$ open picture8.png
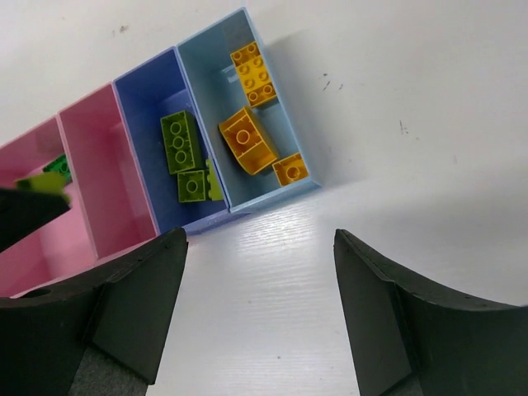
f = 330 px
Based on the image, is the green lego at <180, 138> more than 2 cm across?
Yes.

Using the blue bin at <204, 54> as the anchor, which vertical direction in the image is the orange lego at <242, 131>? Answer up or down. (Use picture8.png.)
Down.

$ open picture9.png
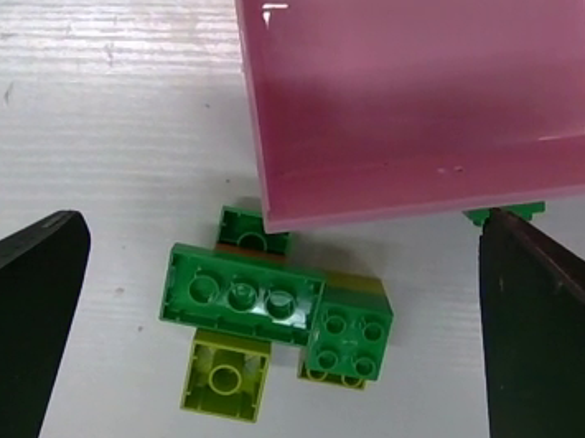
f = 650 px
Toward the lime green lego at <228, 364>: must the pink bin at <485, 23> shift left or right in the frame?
Left.

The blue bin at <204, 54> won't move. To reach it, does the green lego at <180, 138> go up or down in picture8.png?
Up.

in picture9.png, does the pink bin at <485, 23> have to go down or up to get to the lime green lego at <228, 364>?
Down.

